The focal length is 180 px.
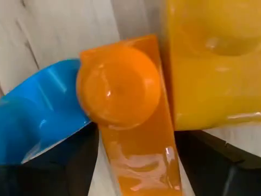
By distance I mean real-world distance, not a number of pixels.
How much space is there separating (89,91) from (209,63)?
0.051 meters

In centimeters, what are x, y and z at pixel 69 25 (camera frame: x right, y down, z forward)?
(-3.6, -4.3, 10.3)

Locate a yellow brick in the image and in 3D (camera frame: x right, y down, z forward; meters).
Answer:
(223, 60), at (0.039, -0.016, 0.076)

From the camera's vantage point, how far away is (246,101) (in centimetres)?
8.0

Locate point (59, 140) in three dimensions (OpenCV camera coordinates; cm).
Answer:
(-3.4, 2.0, 8.3)

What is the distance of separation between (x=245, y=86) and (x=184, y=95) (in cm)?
2.6

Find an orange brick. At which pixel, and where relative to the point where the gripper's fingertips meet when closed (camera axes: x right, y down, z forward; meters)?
(128, 109), offset (-0.006, -0.014, -0.039)

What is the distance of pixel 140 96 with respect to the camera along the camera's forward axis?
0.069m

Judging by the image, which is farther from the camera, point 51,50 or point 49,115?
point 51,50

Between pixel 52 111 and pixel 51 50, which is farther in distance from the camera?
pixel 51 50

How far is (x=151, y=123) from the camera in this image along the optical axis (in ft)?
0.268

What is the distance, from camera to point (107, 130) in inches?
3.24

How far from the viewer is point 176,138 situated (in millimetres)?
104

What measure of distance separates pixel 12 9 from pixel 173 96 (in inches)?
4.24

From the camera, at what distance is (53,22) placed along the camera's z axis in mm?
103

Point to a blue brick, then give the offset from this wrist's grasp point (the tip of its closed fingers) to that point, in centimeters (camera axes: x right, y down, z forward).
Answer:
(21,122), offset (-5.3, -0.8, -3.6)

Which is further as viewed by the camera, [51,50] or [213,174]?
[51,50]

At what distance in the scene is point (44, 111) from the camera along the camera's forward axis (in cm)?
8.0

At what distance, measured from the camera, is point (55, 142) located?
8.3 cm
